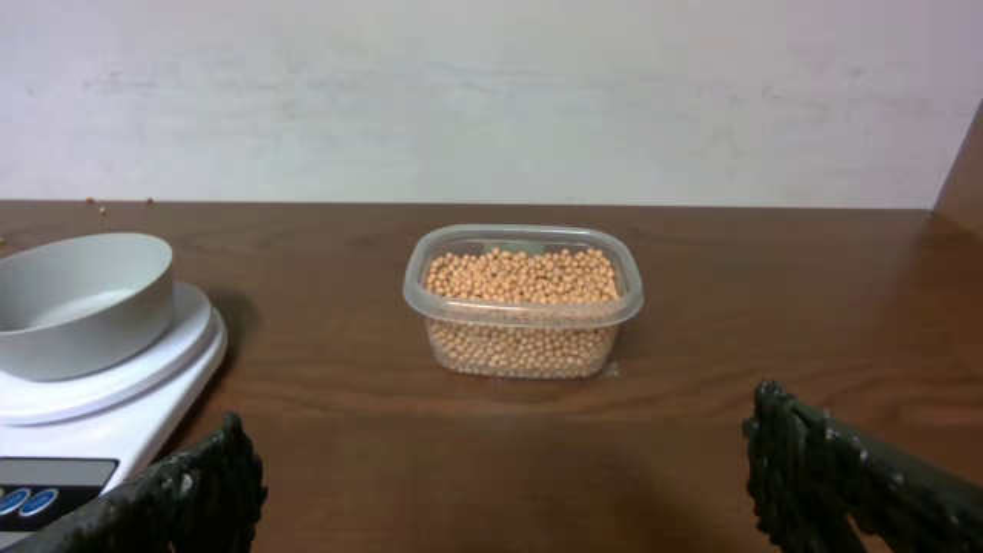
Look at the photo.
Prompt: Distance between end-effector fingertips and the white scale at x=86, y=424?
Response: 306 mm

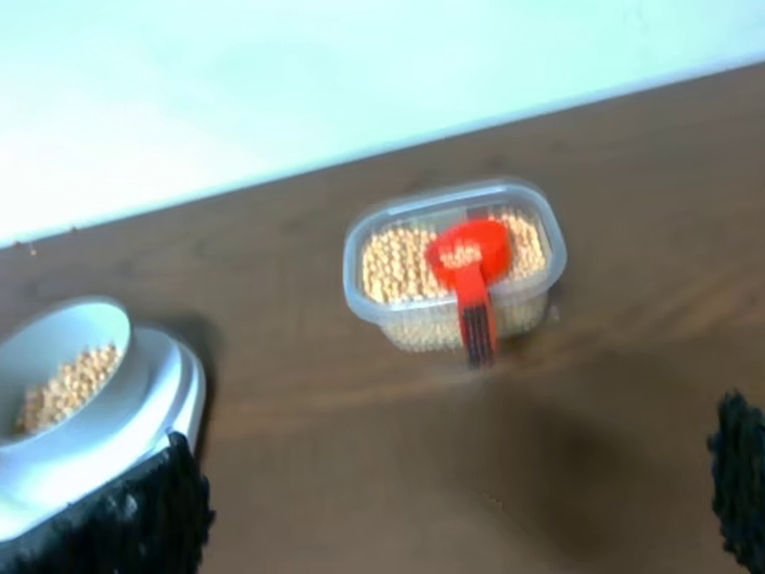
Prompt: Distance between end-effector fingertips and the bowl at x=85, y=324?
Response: 410 mm

